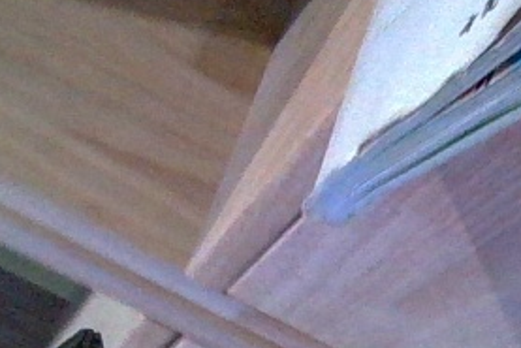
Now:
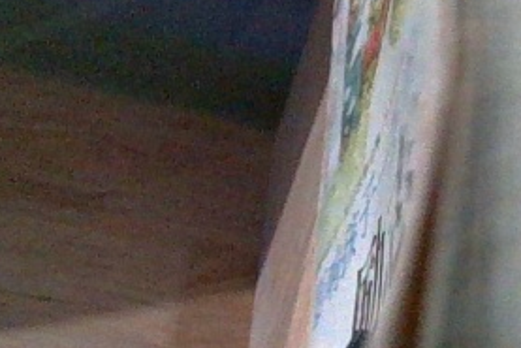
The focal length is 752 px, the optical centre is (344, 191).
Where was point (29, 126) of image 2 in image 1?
out of view
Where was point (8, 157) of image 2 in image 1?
out of view
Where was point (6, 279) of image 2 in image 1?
out of view
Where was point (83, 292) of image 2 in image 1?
out of view
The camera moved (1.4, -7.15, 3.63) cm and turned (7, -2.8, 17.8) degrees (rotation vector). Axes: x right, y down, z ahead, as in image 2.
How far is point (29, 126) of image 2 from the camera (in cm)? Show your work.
Same point in image 1: out of view, so can't triangulate
Estimated depth ≈ 45.6 cm
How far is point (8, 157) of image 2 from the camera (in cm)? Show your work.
Same point in image 1: out of view, so can't triangulate
Estimated depth ≈ 42.9 cm
